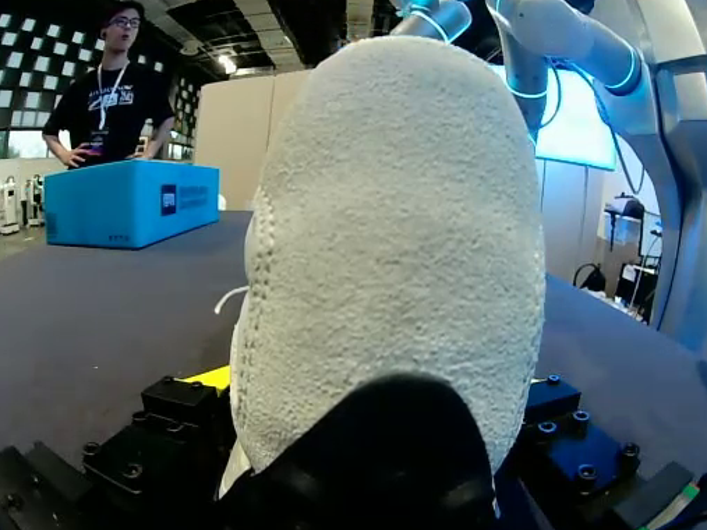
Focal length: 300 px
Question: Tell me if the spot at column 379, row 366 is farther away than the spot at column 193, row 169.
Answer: No

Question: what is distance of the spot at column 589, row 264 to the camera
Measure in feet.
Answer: 7

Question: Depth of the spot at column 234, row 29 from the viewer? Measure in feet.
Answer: 13

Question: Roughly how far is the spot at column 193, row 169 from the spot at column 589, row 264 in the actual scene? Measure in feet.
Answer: 9

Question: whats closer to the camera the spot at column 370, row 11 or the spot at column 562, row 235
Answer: spot at column 562, row 235

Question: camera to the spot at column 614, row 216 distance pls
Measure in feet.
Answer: 6

